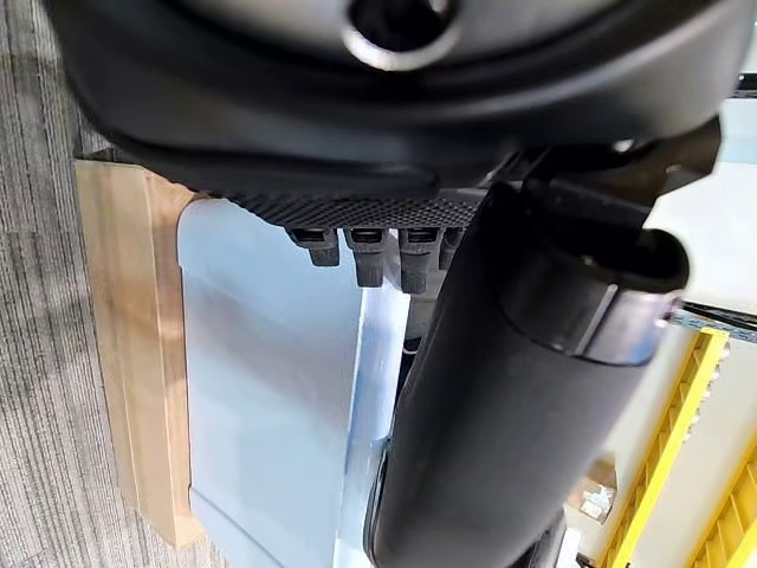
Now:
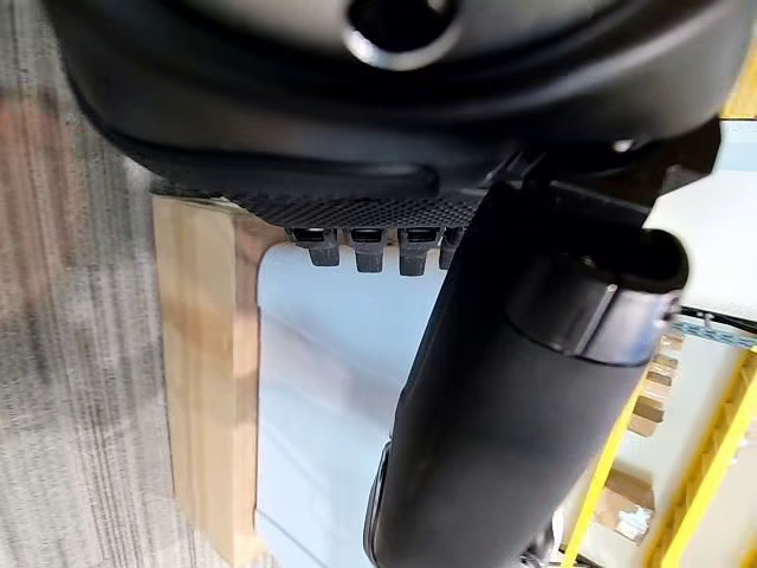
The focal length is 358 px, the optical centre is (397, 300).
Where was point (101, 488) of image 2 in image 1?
[35, 473]
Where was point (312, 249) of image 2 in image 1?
on the gripper
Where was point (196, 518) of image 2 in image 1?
[138, 503]
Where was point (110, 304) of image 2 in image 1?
[34, 276]
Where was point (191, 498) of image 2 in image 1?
[132, 482]
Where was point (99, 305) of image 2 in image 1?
[23, 277]
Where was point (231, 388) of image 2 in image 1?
[163, 361]
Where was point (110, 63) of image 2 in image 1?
on the gripper
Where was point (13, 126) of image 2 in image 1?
out of view
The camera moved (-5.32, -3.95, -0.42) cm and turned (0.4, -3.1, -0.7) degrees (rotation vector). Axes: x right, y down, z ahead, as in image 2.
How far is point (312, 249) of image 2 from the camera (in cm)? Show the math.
In image 1: it moves with the camera, so can't triangulate
Estimated depth: about 14.8 cm
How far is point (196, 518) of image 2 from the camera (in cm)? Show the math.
In image 1: (138, 503)
Lens distortion: small
Without the rotation = (138, 503) rotated by (-0.4, 3.1, 0.7) degrees = (163, 496)
Shift in x = 163 - 196 = -33 px
Pixels from centre = 163 - 397 = -234 px
Depth = (focal length * move right - pixels from centre * move ahead) / shift = (358 * (-5.32) - (-234) * (-0.42)) / (-33) = (-1904.56 - 98.28) / (-33) = -2002.84 / (-33) = 60.7 cm
